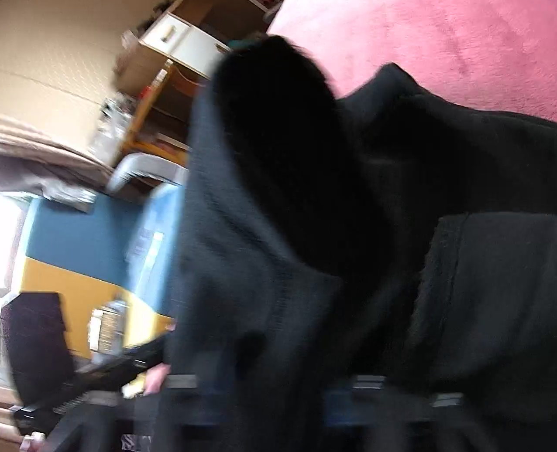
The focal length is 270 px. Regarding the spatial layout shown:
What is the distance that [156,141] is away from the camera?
1182 millimetres

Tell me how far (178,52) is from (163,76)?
19.6 centimetres

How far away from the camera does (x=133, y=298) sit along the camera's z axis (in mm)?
819

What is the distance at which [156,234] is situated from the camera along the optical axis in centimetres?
80.4

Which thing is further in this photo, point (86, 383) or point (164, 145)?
point (164, 145)

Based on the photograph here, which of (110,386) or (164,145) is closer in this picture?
(110,386)

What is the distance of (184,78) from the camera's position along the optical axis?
107.2cm

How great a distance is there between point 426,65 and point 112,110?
160.2cm

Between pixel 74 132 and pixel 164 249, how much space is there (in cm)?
114.2

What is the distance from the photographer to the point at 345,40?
0.658 feet

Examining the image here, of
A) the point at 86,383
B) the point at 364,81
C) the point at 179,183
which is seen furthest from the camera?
the point at 179,183

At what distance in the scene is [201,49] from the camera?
45.46 inches

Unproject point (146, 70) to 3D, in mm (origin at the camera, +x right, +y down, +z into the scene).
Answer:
(-688, -862, 1143)

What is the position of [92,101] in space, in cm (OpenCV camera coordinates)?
(-109.4, -79.8, 121.1)

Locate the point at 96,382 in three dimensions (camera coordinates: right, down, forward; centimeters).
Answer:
(-10.7, 8.7, 10.9)

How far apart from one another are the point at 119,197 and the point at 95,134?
16.32 inches

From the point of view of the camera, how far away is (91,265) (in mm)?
990

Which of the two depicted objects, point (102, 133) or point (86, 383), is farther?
point (102, 133)

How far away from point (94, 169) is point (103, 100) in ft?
2.094

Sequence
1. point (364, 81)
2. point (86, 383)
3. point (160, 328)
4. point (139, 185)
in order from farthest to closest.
point (139, 185) → point (160, 328) → point (364, 81) → point (86, 383)

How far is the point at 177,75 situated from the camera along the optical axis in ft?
3.443

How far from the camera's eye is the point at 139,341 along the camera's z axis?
67.2 cm

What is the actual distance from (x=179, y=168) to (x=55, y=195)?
0.694m
